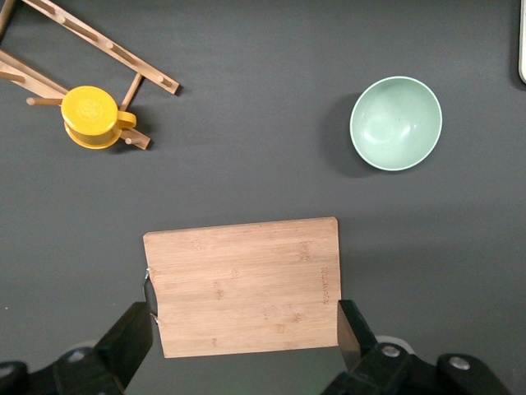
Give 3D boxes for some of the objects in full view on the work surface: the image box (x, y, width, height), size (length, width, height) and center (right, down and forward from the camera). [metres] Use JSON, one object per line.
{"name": "light green bowl", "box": [350, 77, 92, 94], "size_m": [0.133, 0.128, 0.045], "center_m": [0.199, -0.112, 0.492]}

